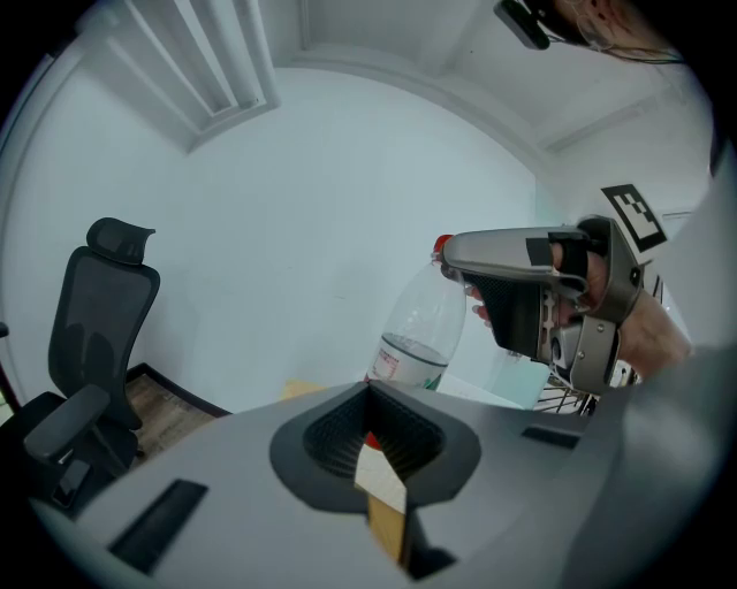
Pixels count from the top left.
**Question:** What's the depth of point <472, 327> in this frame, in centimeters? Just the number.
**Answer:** 96.0

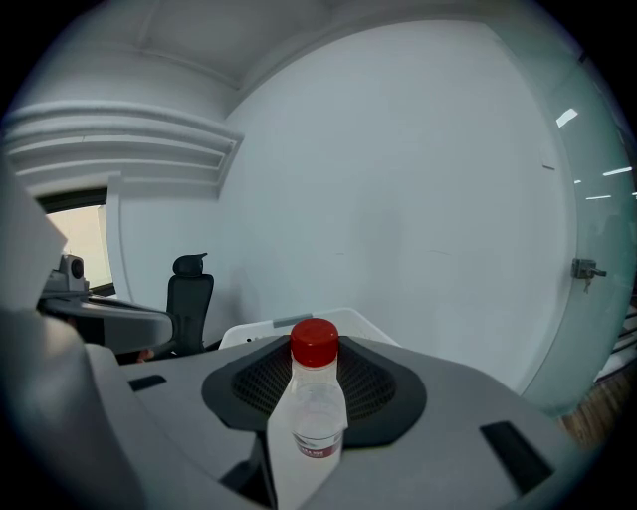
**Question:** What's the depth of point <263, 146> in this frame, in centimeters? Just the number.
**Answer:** 85.4

